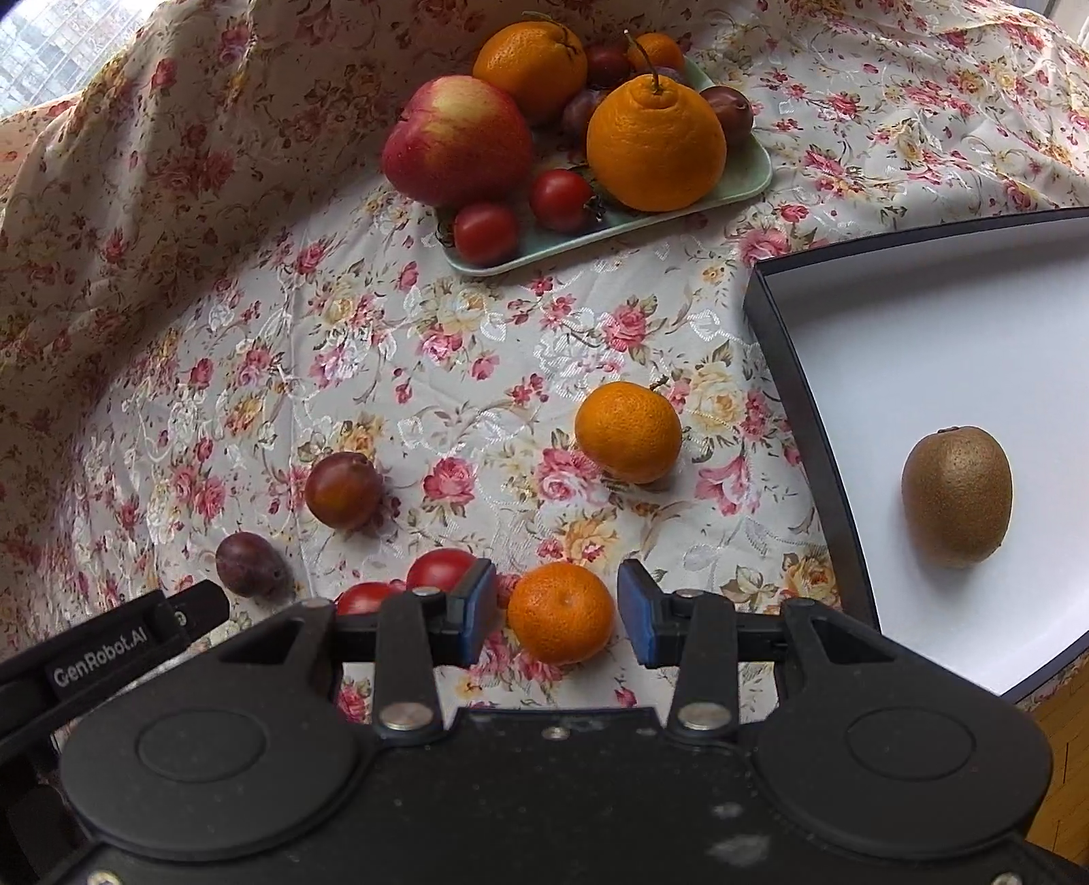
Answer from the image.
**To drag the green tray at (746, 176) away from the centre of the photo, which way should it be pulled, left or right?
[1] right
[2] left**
1

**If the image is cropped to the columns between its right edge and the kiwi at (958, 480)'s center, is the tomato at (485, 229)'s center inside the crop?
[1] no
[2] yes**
1

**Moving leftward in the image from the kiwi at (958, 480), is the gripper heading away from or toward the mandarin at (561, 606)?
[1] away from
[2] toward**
2

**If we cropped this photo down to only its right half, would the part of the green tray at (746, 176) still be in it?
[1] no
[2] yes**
2

